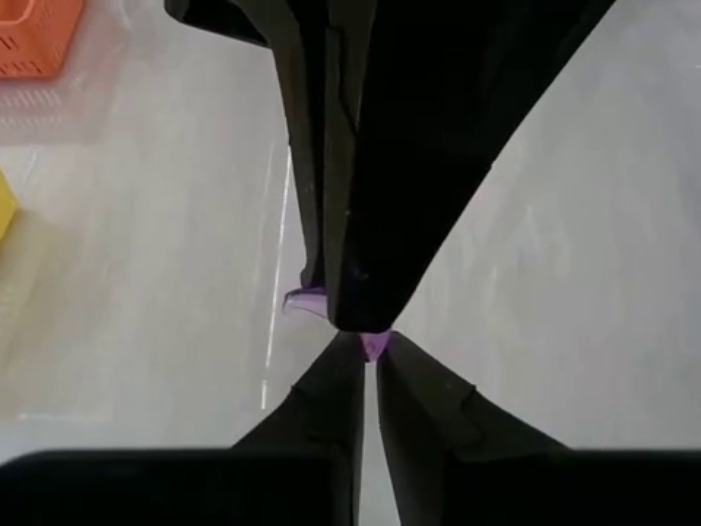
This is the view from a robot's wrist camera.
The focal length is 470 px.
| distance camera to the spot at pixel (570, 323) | 26.9cm |
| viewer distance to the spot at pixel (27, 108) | 35.0cm |
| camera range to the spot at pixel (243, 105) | 35.1cm |
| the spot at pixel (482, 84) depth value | 5.9cm |
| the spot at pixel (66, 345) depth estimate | 26.0cm |
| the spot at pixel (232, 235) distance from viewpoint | 29.5cm |
